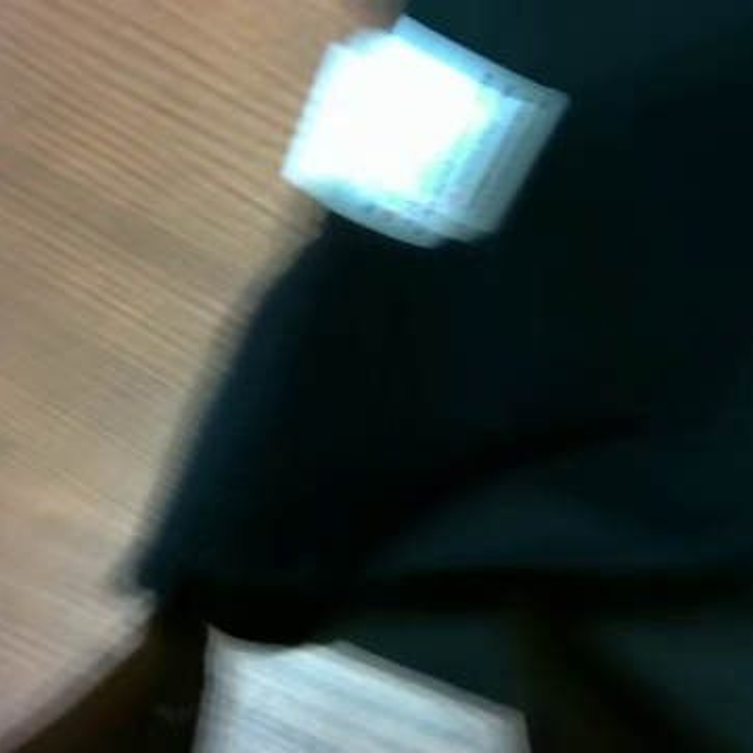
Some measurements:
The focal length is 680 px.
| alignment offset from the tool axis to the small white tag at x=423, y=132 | right: 1.5 cm, up: 5.6 cm |
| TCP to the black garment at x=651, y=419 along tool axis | 8.3 cm |
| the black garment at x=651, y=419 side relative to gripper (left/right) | right |
